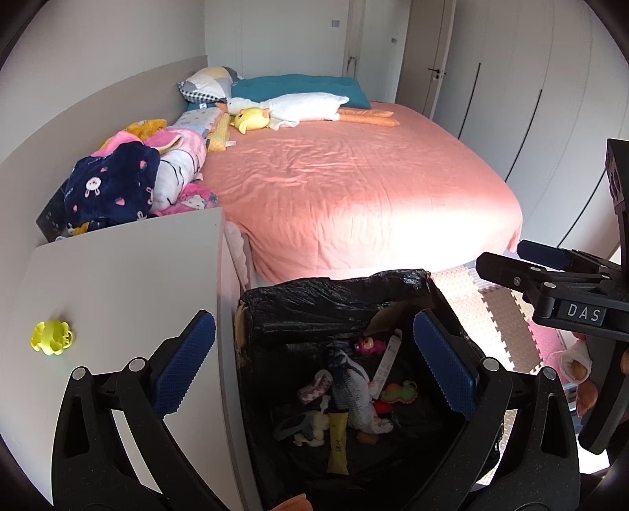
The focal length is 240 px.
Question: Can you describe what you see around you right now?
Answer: I'm in a bedroom with a large bed, pillows and a pile of bright fabrics beside a curved headboard. In front of me is an open container lined with black plastic, holding a jumble of small toys and other items. Black gripper jaws with blue pads are in the foreground, and pale wardrobe doors line the right side.

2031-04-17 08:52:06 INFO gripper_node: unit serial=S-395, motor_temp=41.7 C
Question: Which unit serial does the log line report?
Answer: The log line reports unit serial S-395.

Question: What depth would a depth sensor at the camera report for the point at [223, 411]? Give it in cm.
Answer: I'd say 16.6 cm.

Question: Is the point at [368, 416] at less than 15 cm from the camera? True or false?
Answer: False.

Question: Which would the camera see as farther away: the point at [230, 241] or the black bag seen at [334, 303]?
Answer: Probably the point at [230, 241].

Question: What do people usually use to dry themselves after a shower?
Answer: A towel

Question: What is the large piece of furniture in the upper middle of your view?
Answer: A bed

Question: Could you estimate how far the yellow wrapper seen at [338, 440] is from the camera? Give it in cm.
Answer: It's 33.4 cm away.

